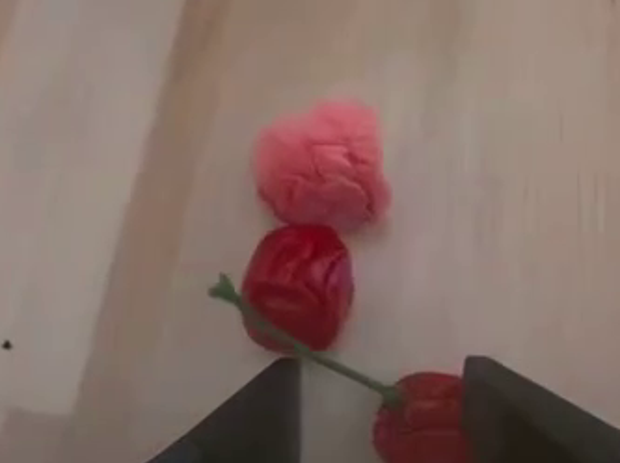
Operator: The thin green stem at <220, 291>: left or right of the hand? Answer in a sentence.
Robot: With the gripper as reference, the thin green stem at <220, 291> sits to the left.
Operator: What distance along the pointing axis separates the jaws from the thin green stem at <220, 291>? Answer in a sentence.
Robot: Along the gripper's pointing direction, the thin green stem at <220, 291> lies ahead of the fingertips by 2.7 centimetres.
